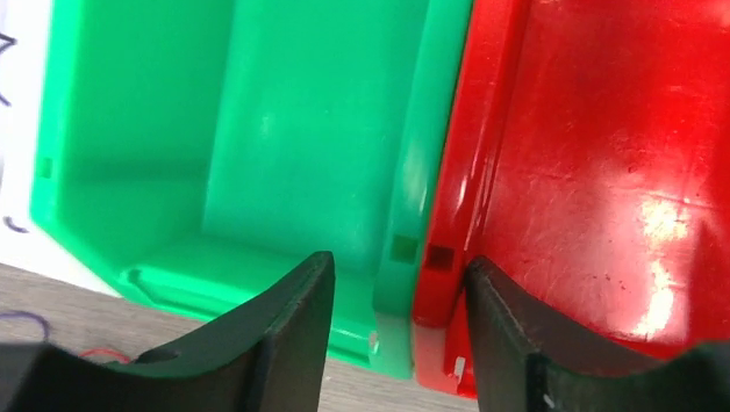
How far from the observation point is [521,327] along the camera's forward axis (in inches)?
3.43

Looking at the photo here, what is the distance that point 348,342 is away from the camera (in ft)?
0.563

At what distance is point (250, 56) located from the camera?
21.9 centimetres

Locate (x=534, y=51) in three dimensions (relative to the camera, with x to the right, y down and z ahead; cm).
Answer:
(6.4, -5.9, 18.5)

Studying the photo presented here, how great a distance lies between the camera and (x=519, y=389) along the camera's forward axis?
3.13 inches

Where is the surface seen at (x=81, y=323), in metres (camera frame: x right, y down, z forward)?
(-0.139, 0.058, 0.259)

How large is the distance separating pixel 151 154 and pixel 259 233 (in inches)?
2.17

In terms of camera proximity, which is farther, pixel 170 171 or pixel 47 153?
pixel 170 171

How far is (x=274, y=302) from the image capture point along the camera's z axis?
105 millimetres

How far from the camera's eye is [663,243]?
0.179 metres

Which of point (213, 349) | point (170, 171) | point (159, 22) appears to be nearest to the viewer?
point (213, 349)

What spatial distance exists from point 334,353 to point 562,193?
0.103m

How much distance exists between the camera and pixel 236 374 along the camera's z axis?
6.9cm

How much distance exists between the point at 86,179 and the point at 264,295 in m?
0.091

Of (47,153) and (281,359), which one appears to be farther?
(47,153)

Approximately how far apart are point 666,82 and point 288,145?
14.9 centimetres

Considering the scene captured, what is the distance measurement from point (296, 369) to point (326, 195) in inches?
4.61

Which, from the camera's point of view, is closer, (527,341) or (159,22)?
(527,341)

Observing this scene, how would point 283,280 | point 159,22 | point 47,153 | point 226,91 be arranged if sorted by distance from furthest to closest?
point 226,91 → point 159,22 → point 47,153 → point 283,280

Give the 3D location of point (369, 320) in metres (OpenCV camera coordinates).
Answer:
(0.002, 0.040, 0.175)

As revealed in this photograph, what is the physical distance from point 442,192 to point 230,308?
9.8 cm

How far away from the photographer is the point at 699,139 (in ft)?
0.566

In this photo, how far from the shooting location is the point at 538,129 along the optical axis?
0.188 metres
